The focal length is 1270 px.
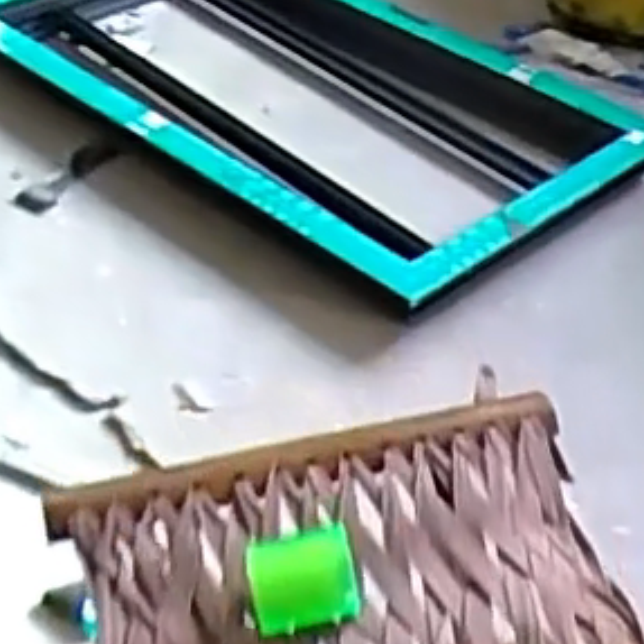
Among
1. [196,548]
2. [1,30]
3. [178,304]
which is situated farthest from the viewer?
[1,30]

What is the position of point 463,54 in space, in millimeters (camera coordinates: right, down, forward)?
(191, -362, 1696)

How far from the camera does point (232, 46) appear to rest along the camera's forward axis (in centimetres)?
179.8

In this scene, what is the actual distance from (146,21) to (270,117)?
1.019 feet

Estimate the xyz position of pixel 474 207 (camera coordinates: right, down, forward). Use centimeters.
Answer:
(18.5, -13.9, 153.3)

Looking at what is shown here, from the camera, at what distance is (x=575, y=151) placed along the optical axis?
153.3cm

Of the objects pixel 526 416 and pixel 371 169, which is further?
pixel 371 169

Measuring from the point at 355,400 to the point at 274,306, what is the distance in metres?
0.17

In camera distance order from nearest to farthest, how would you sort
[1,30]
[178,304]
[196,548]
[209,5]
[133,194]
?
1. [196,548]
2. [178,304]
3. [133,194]
4. [1,30]
5. [209,5]

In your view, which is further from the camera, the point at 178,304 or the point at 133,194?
the point at 133,194

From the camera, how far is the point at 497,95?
163.1 centimetres

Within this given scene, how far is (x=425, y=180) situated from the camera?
1.58 meters

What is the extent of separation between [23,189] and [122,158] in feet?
0.45

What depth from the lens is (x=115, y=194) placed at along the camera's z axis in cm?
149.8

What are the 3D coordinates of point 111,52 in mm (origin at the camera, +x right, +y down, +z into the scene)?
(-281, -359, 1700)

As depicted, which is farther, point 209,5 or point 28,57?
point 209,5

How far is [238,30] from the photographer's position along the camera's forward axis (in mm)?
1838

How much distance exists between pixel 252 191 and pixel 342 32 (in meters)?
0.49

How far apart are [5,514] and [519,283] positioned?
56.2cm

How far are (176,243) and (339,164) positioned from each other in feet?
0.87

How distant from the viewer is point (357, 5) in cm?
180.7

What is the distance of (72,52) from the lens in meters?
1.71

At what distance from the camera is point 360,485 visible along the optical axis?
778 millimetres
